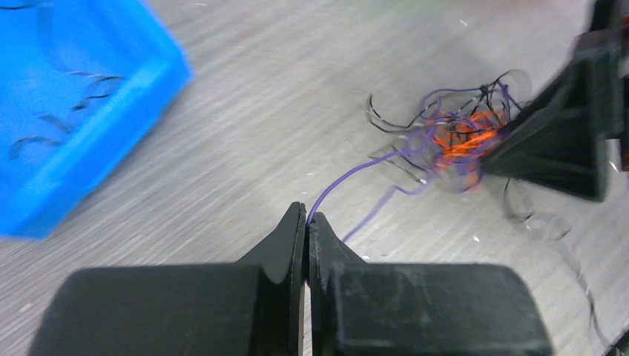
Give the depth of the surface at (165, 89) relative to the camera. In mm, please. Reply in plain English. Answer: 225 mm or so.
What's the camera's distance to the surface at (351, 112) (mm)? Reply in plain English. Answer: Around 279 mm.
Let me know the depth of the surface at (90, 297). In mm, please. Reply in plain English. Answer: About 32 mm from the camera.
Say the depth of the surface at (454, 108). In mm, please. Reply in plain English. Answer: Estimated at 291 mm.
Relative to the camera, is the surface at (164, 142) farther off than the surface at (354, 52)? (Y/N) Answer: N
